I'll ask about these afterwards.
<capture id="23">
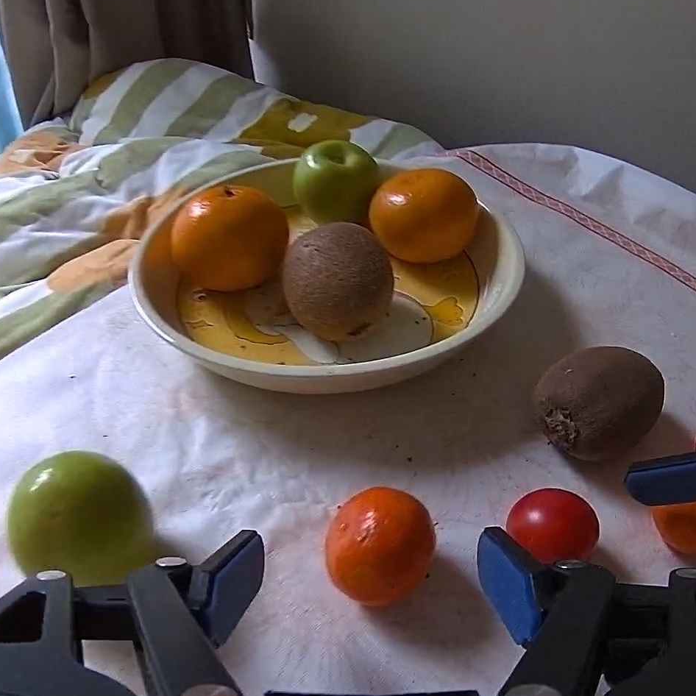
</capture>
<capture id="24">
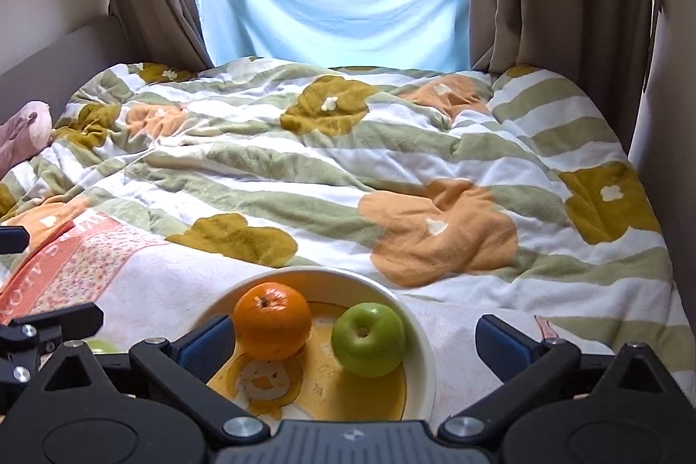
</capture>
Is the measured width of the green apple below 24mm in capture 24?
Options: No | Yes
No
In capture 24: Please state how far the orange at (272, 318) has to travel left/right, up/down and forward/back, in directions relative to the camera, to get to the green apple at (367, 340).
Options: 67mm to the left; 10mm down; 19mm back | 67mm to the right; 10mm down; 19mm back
67mm to the right; 10mm down; 19mm back
